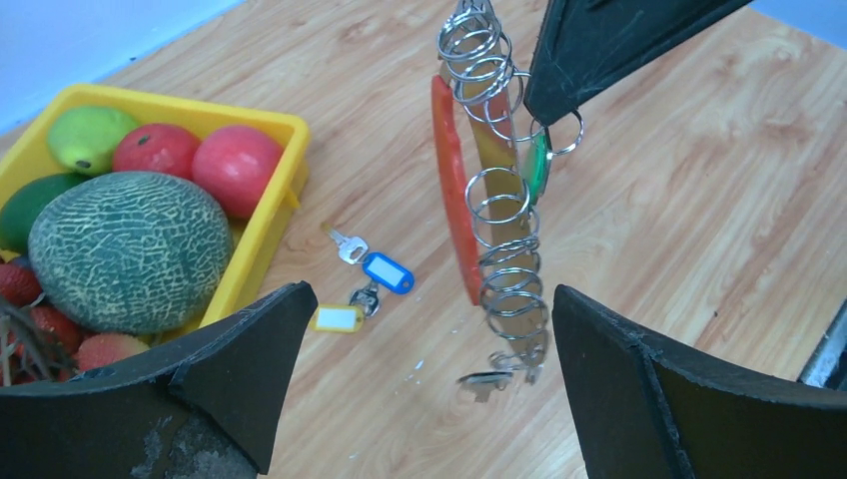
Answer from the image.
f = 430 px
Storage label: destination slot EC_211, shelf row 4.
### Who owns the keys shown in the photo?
The owner of the keys cannot be determined from the photo.

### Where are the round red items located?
The round red items are in the yellow bin.

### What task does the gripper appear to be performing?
Handling a metal coil and attached items

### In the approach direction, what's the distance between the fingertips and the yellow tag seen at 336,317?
3.7 inches

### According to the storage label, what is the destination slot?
The destination slot is EC_211.

